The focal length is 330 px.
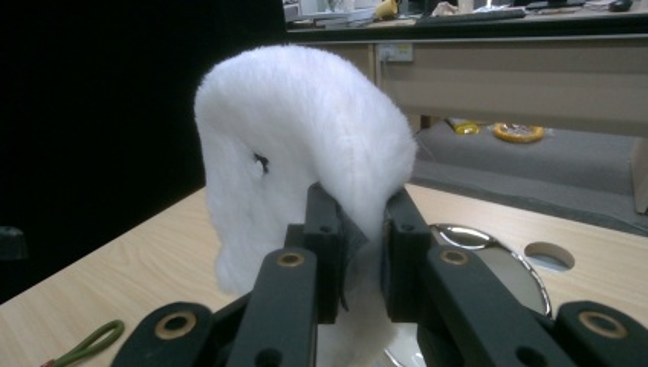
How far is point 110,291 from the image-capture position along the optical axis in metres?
0.413

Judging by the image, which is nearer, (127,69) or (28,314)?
(28,314)

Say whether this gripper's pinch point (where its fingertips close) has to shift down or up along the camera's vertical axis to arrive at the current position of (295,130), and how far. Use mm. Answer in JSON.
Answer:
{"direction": "up", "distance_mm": 21}

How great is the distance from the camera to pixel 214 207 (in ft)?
0.437

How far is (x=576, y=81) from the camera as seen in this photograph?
1236 mm

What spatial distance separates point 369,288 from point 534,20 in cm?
139.2

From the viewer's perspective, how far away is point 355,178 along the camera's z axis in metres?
0.085

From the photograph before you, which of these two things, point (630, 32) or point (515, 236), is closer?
point (515, 236)

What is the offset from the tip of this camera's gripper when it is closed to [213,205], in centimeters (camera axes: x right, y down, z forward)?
(-5.3, 0.2, 2.1)

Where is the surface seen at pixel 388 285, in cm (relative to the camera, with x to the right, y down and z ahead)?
(1.6, 2.5, 8.0)

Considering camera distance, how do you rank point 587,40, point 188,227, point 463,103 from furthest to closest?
point 463,103, point 587,40, point 188,227

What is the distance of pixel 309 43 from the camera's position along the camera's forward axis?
1.666m

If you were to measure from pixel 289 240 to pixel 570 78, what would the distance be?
5.083 ft

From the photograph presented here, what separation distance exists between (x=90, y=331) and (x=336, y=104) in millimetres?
423

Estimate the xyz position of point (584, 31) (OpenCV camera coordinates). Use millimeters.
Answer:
(851, -495, 1075)

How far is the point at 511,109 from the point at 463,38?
15.10 inches

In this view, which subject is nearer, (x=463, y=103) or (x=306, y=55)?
(x=306, y=55)

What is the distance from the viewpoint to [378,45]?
1.570 metres

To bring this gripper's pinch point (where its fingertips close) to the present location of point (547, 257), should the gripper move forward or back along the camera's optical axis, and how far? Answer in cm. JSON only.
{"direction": "forward", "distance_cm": 27.1}

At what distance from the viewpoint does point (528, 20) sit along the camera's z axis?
114.3cm

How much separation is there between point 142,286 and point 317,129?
421 mm

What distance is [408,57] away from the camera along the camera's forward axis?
1.541 meters

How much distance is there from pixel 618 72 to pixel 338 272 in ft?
5.073

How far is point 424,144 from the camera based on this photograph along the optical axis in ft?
6.744

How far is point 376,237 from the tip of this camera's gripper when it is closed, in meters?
0.026

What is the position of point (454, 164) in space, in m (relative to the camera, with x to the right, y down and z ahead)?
(0.718, -0.104, 1.815)

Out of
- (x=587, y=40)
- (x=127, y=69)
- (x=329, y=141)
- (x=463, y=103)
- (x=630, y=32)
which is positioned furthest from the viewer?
(x=463, y=103)
